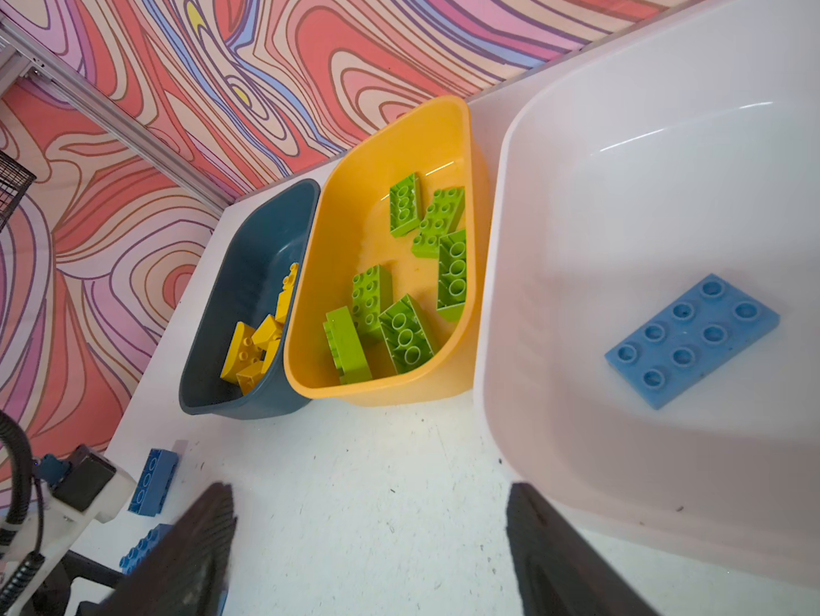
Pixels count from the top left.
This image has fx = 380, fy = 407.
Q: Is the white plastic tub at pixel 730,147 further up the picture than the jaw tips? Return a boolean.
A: True
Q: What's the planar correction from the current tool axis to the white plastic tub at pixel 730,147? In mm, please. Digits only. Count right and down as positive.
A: 217, -54
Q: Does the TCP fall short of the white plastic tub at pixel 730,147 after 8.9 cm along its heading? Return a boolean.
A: True
